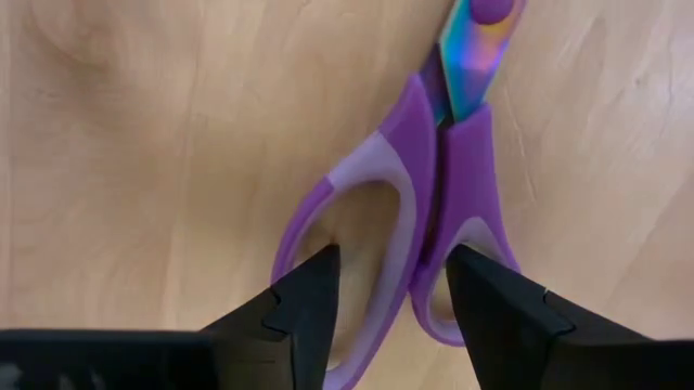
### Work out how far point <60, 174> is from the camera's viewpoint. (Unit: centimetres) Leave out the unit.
8.9

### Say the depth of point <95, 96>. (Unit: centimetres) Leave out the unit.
8.4

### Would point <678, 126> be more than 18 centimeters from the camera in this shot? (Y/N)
N

